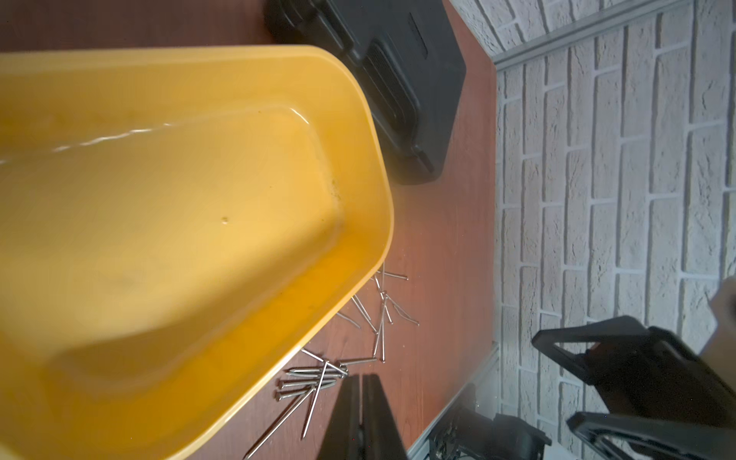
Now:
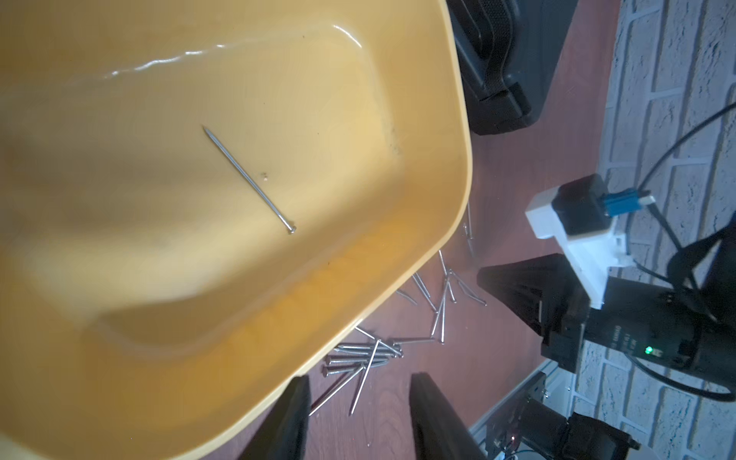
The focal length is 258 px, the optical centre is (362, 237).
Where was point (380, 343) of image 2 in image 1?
[328, 365]
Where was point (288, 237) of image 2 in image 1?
[246, 272]
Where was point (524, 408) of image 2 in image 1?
[460, 418]
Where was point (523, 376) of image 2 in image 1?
[457, 389]
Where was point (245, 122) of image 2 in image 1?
[209, 177]
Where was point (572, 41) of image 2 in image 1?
[465, 117]
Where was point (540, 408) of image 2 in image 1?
[473, 415]
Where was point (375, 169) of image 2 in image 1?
[320, 212]
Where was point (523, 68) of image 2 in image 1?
[425, 141]
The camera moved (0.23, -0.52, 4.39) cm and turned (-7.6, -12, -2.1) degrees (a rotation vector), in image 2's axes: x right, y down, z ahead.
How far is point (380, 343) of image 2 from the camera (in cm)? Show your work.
In image 1: (328, 365)
Lens distortion: small, but non-square pixels can throw off triangulation
Depth ≈ 24.6 cm
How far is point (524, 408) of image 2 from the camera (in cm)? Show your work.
In image 1: (460, 418)
Lens distortion: small, but non-square pixels can throw off triangulation
Depth ≈ 43.4 cm
